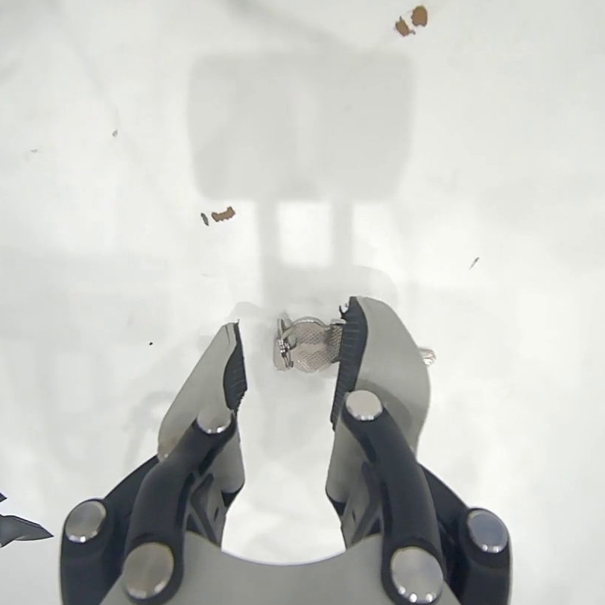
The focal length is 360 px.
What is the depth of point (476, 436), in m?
0.157
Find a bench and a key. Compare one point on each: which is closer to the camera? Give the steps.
Bench: at (501, 173), depth ≈ 11.2 cm
Key: at (310, 349), depth ≈ 14.0 cm
Depths: 11.2 < 14.0
Closer to the camera: bench
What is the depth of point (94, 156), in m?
0.120
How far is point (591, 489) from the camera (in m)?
0.165
